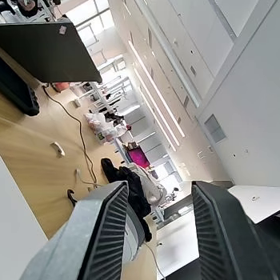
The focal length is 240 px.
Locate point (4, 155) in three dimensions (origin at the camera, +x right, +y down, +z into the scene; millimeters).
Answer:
(-223, 28, 426)

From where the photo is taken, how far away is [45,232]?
391 mm

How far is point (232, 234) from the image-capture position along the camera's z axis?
0.06m

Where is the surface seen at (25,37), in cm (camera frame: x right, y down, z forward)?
(-29.1, -26.1, 70.3)

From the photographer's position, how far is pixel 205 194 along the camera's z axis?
80 mm

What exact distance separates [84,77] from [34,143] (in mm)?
414

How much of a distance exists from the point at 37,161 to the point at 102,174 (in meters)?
0.51

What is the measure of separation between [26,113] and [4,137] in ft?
0.58

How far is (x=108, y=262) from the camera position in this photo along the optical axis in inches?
2.70

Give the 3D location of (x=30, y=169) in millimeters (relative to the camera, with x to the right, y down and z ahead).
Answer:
(-207, 59, 481)

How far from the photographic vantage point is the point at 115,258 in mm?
75

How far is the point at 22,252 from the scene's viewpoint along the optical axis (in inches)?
12.11

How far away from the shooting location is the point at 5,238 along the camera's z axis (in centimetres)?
29.6

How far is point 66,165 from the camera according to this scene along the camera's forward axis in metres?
0.68

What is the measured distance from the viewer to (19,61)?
81.6cm
